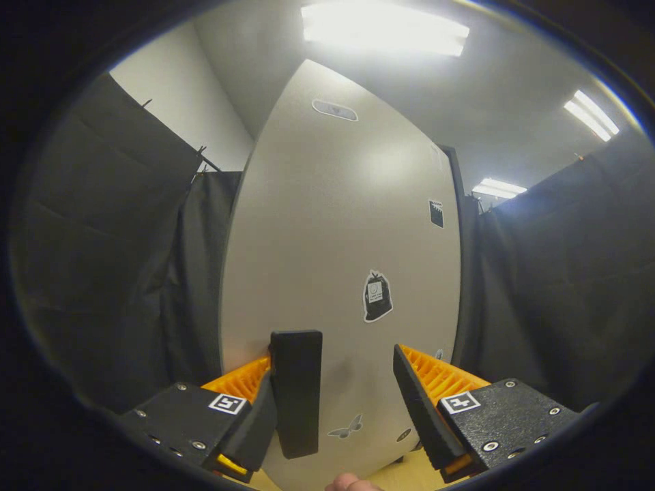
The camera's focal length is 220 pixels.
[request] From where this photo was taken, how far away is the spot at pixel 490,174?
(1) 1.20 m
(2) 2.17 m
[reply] 2
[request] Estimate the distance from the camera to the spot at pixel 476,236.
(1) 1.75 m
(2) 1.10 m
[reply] 2
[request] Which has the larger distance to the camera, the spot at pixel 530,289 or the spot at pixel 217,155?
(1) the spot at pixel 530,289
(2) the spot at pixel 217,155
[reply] 2
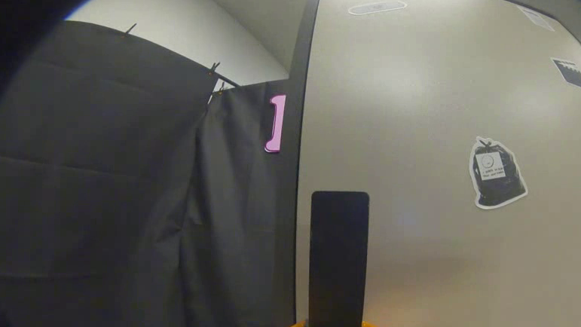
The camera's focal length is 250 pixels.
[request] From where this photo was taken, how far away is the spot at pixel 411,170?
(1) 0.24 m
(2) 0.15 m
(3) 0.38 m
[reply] 2
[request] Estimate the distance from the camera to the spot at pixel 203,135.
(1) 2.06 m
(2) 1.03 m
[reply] 2
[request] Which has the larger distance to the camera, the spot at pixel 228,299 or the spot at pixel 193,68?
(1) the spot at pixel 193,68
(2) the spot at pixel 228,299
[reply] 1
